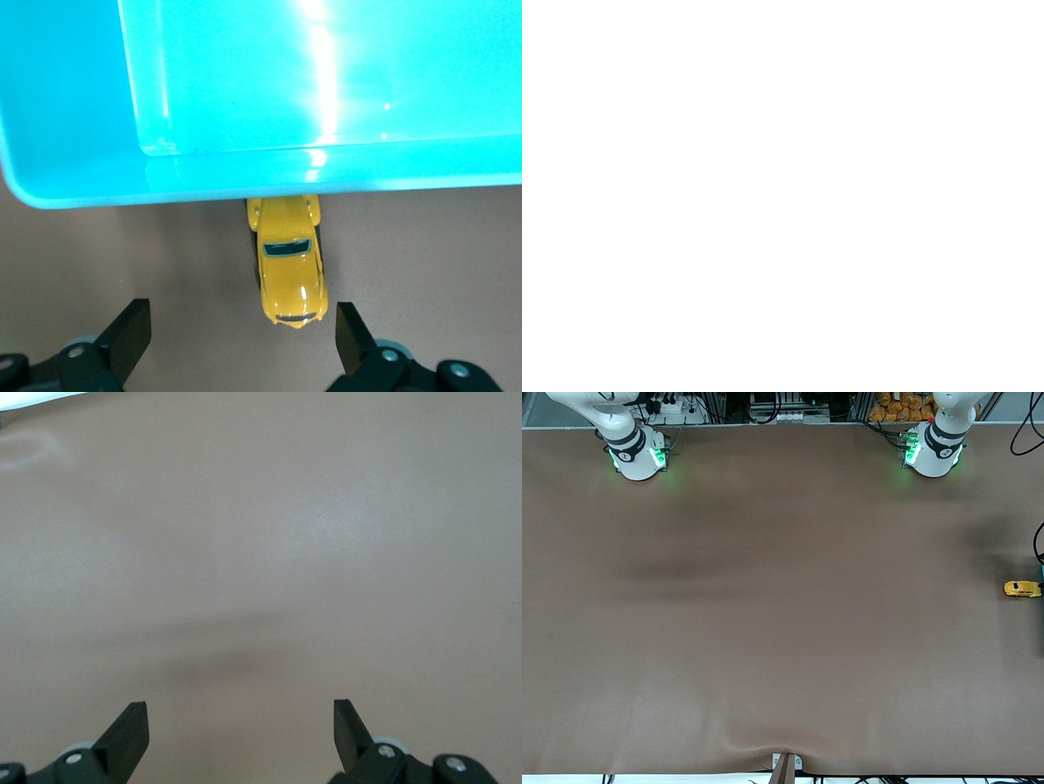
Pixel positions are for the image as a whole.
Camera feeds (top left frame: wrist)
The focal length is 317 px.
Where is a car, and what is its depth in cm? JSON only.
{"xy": [289, 270], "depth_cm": 20.1}
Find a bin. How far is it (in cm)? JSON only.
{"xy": [74, 176], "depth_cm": 15.2}
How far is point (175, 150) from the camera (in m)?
0.215
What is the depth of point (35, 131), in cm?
13.3
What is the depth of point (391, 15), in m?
0.197
